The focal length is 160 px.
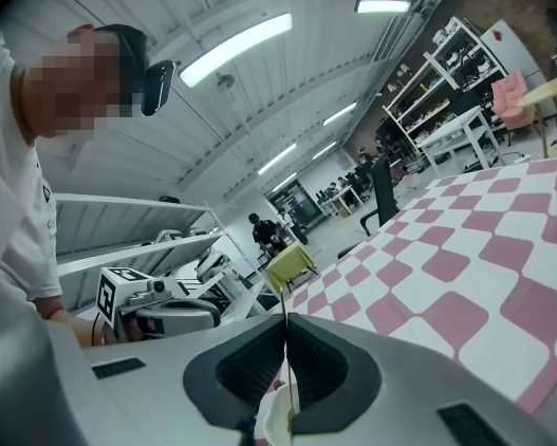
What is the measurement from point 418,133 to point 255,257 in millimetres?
5843

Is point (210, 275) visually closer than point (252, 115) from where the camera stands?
Yes

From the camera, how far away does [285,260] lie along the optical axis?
2348mm

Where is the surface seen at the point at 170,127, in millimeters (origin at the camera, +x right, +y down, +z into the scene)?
(-1400, -1263, 1737)

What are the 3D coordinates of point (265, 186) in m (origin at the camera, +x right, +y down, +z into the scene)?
(-0.368, -1.055, 4.600)

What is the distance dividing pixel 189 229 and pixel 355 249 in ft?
6.299

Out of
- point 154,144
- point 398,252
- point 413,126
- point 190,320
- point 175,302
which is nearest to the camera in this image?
point 190,320

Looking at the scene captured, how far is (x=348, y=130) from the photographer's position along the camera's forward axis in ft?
14.699

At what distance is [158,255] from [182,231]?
114.9cm

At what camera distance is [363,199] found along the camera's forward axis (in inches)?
188.21

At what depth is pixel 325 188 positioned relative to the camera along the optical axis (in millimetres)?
4636

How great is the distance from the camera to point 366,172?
4432 mm

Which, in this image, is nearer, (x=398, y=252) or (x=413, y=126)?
(x=398, y=252)

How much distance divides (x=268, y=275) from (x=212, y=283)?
1.292m

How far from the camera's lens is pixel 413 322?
16.2cm

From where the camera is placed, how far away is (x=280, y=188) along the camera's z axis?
4678 millimetres

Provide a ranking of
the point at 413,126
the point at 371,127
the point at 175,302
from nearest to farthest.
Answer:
1. the point at 175,302
2. the point at 413,126
3. the point at 371,127

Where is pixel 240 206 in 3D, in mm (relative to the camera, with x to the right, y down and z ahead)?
(-1105, -482, 4616)

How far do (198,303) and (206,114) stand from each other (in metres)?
2.596

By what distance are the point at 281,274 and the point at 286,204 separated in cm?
269.1

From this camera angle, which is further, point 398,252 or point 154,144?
point 154,144

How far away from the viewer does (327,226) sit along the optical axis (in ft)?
15.335

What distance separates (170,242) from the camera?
3.622 ft
